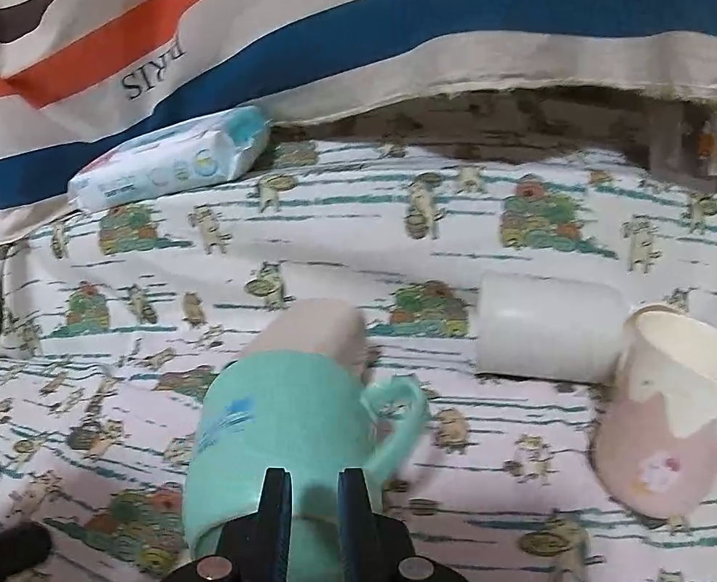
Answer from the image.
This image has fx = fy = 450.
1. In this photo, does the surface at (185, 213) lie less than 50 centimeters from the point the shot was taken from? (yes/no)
Yes
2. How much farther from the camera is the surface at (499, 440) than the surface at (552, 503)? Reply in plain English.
Depth-wise, the surface at (499, 440) exceeds the surface at (552, 503) by 5.5 centimeters.
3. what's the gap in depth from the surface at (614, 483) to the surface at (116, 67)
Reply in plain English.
The depth gap between the surface at (614, 483) and the farther surface at (116, 67) is 22.0 centimeters.
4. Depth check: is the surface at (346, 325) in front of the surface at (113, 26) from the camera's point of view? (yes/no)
Yes
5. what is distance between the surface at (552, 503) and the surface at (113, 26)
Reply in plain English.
The segment joining the surface at (552, 503) and the surface at (113, 26) has a length of 58.6 centimeters.
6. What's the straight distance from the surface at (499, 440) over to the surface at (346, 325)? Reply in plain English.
From the surface at (499, 440) to the surface at (346, 325) it is 12.6 centimeters.
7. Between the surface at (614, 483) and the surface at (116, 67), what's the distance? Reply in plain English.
The surface at (614, 483) and the surface at (116, 67) sit about 59.3 centimeters from each other.
